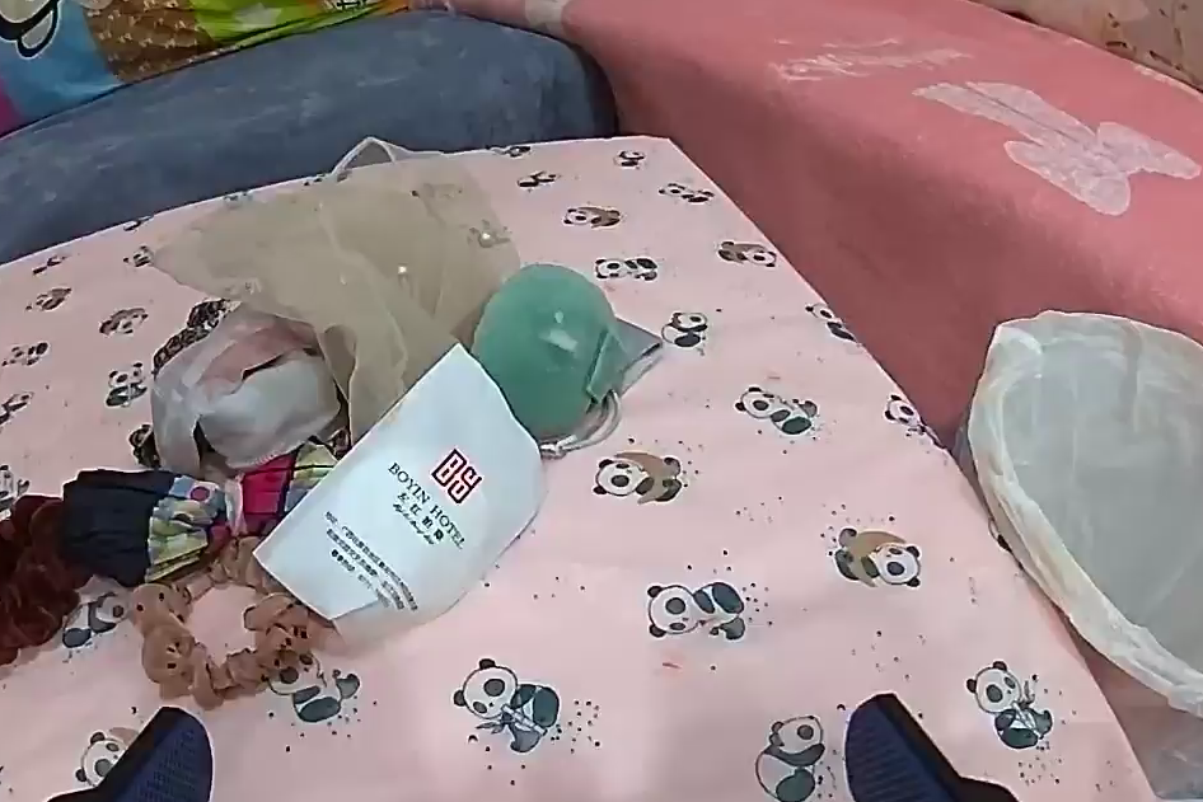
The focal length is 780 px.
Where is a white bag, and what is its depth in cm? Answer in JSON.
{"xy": [1169, 503], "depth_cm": 37.4}
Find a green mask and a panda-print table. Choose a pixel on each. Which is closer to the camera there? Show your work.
Green mask: at (553, 346), depth ≈ 31.4 cm
Panda-print table: at (522, 796), depth ≈ 22.8 cm
Compare the depths: 22.8 < 31.4
Closer to the camera: panda-print table
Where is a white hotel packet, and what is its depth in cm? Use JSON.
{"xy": [412, 517], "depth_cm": 26.9}
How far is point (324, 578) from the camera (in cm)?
25.2
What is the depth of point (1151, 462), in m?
0.376
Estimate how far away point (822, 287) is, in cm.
63.1
